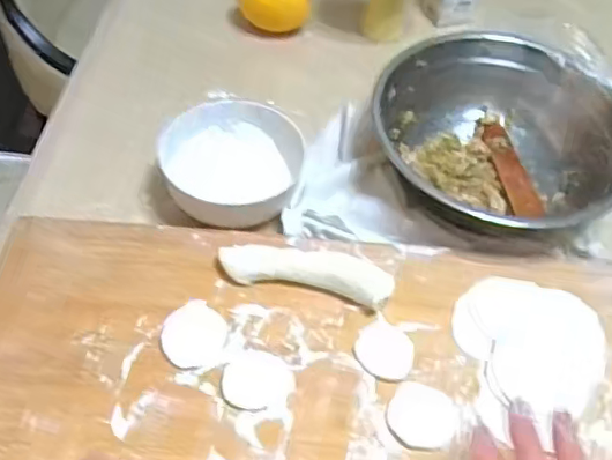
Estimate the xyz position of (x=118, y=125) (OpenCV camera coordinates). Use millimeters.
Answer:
(-167, -93, 583)

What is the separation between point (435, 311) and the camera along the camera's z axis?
1.497ft

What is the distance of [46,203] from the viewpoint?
20.85 inches

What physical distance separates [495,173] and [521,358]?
160 mm

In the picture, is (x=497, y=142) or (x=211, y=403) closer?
(x=211, y=403)

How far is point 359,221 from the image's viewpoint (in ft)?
1.658

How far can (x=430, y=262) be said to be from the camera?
48.1 cm

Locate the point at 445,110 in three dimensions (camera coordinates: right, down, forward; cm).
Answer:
(12.5, -10.7, 58.9)

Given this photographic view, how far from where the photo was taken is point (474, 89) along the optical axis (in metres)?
0.579

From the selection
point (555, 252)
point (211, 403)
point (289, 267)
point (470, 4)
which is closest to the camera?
point (211, 403)

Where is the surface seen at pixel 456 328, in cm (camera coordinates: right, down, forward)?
(10.3, 6.8, 45.0)

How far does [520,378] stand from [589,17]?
46.4cm

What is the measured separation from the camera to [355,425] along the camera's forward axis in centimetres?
40.3

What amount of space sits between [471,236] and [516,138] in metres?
0.145

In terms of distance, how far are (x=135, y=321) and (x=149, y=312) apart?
1.1 cm

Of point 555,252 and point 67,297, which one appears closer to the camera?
point 67,297

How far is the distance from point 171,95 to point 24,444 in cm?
34.6

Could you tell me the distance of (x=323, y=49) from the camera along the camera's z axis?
2.258ft

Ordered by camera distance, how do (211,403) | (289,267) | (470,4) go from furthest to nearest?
(470,4) > (289,267) > (211,403)

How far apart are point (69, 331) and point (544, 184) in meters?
0.400

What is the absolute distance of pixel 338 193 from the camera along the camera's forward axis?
0.525 m

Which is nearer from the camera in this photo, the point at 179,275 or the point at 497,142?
the point at 179,275

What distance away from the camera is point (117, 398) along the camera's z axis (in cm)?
40.3
